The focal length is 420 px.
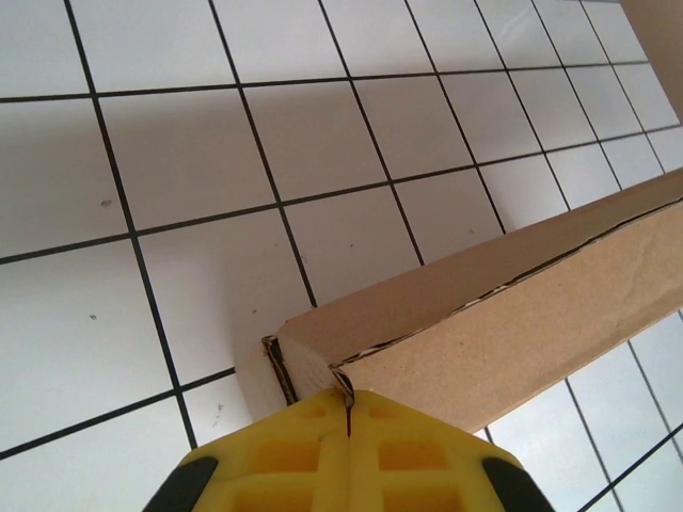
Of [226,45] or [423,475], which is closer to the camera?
[423,475]

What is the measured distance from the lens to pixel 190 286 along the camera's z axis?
0.267m

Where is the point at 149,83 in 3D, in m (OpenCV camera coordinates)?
(-0.133, -0.122, 0.294)

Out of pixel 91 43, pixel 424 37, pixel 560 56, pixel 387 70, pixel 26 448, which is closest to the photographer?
pixel 26 448

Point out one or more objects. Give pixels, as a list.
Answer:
- box [502, 310]

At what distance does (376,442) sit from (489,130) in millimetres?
406

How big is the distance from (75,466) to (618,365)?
1.435 ft

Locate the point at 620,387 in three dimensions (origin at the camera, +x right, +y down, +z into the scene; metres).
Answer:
(0.260, 0.120, 0.387)

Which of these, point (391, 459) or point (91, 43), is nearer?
point (391, 459)

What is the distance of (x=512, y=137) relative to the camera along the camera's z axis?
0.427m

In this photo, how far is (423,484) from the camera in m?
0.059

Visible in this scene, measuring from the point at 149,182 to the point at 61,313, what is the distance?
9.5 centimetres

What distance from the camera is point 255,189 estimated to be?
0.303 meters

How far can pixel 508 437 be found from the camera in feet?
1.068

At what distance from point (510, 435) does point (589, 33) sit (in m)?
0.519

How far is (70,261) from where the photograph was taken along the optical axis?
0.804ft

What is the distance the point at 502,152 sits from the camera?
0.415 meters

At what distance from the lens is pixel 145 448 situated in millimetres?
234
